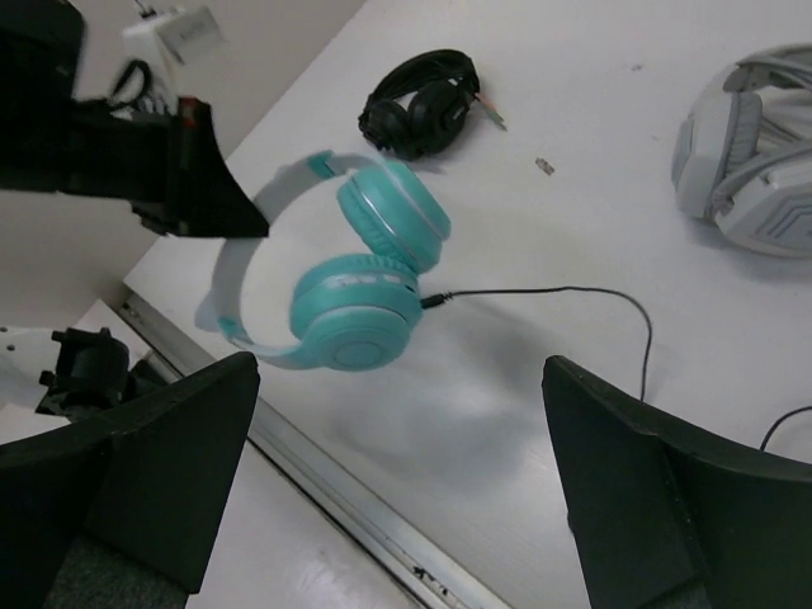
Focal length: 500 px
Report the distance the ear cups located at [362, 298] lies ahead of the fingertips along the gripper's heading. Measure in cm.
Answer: 11.2 cm.
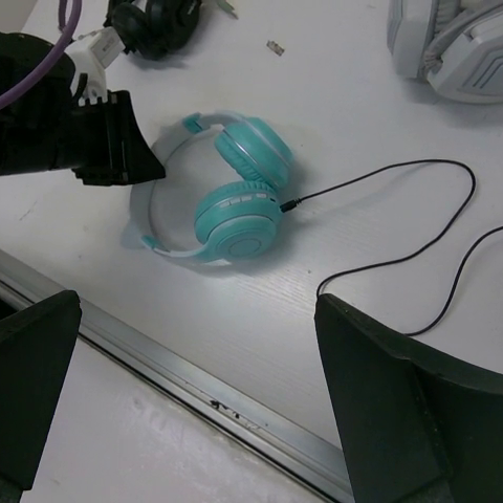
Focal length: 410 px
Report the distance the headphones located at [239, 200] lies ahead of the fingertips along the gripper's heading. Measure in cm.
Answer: 19.9 cm.
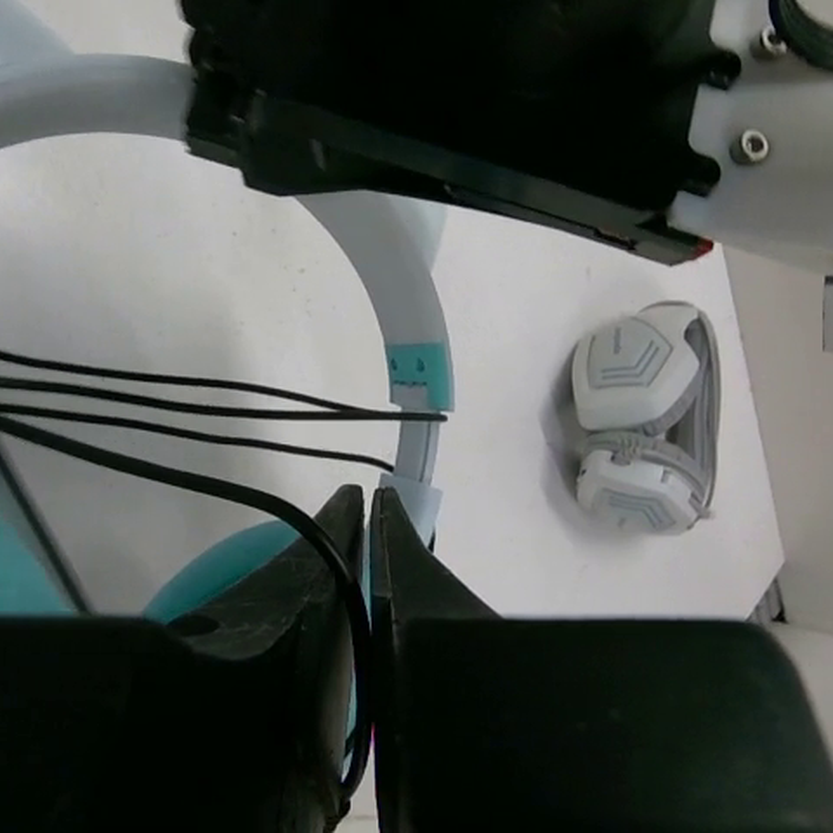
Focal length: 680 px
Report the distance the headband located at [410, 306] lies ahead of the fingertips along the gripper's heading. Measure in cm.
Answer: 8.3 cm.
